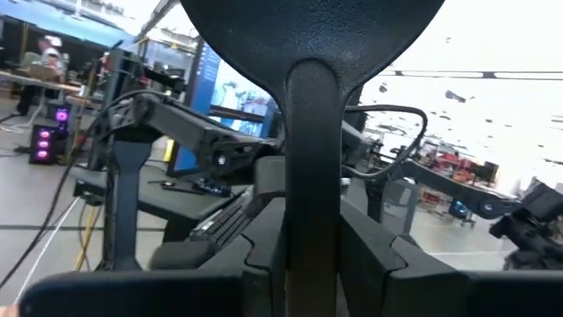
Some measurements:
**More than 600 cm between the camera and the surface at (516, 126)?
a: Yes
b: No**
b

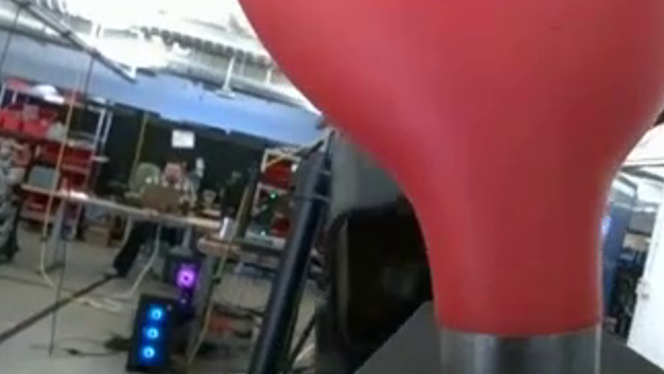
**More than 3.7 cm between the camera and the surface at (529, 52)?
a: Yes
b: No**
a

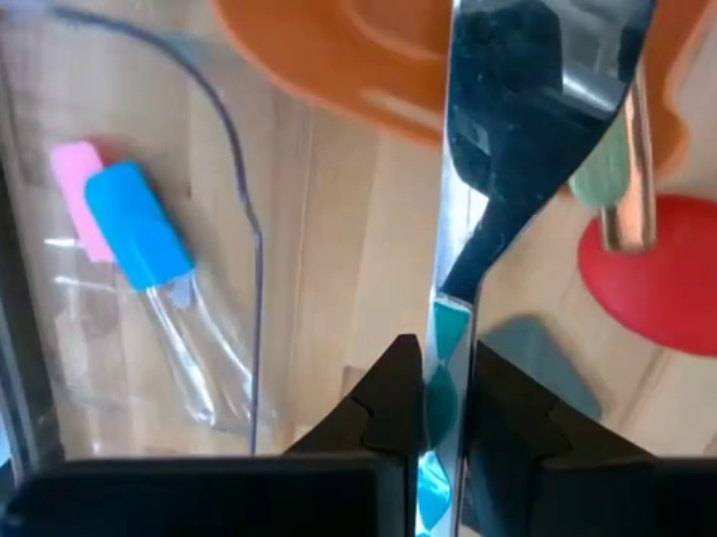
**More than 70 cm between the camera and the surface at (286, 381)?
a: Yes
b: No**
b

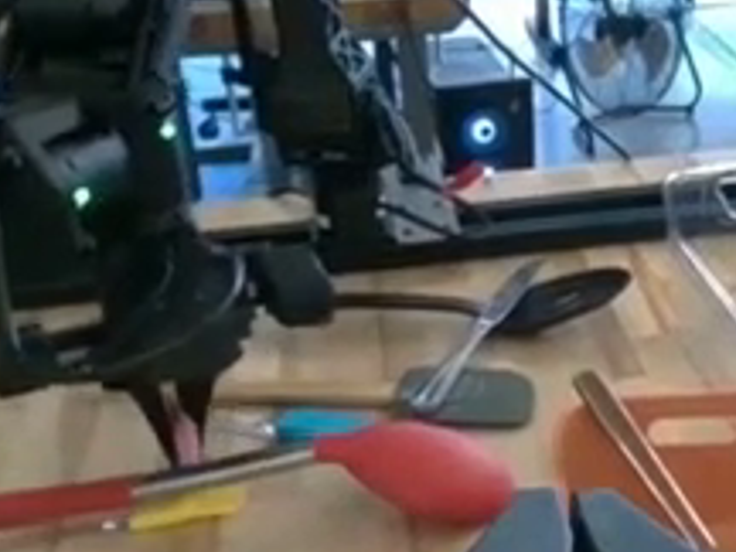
**More than 120 cm between the camera and the surface at (131, 52)?
a: No
b: Yes**
a

